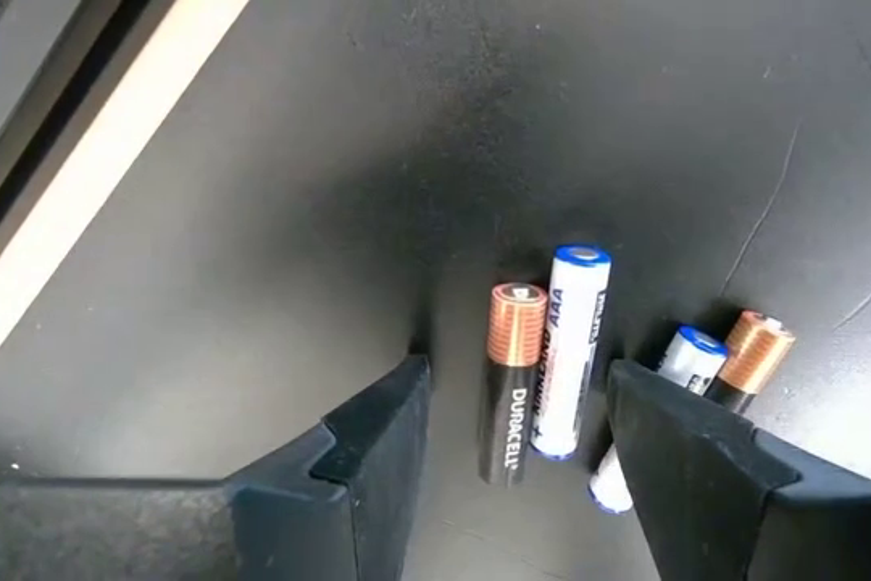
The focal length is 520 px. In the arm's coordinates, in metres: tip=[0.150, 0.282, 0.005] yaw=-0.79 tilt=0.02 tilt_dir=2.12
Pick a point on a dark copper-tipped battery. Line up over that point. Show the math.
Dark copper-tipped battery: at (518, 299)
Spot straight below the gripper: (522, 387)
Offset right in the image ~ -0.001 m
Offset up in the image ~ 0.022 m
Image right, in the arm's axes = (cos(yaw), sin(yaw)) = (cos(-0.79), sin(-0.79)) = (0.704, -0.710)
Image up, in the arm's axes = (-sin(yaw), cos(yaw)) = (0.710, 0.704)
Move = offset right * image right + offset up * image up = -0.001 * (0.704, -0.710) + 0.022 * (0.710, 0.704) = (0.015, 0.016) m
New position = tip + move = (0.150, 0.282) + (0.015, 0.016) = (0.165, 0.298) m
Distance to move = sqrt(0.015**2 + 0.016**2) = 0.022 m
Lined up to begin with (within 0.02 m)? 0.022 >= 0.02, so no
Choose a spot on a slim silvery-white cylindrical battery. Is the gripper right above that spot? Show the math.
Slim silvery-white cylindrical battery: at (697, 354)
Spot straight below the gripper: (522, 387)
Offset right in the image ~ 0.032 m
Offset up in the image ~ 0.011 m
Image right, in the arm's axes = (cos(yaw), sin(yaw)) = (cos(-0.79), sin(-0.79)) = (0.704, -0.710)
Image up, in the arm's axes = (-sin(yaw), cos(yaw)) = (0.710, 0.704)
Move = offset right * image right + offset up * image up = 0.032 * (0.704, -0.710) + 0.011 * (0.710, 0.704) = (0.030, -0.015) m
New position = tip + move = (0.150, 0.282) + (0.030, -0.015) = (0.180, 0.267) m
Distance to move = sqrt(0.030**2 + (-0.015)**2) = 0.034 m
Lined up (within 0.02 m)? 0.034 >= 0.02, so no
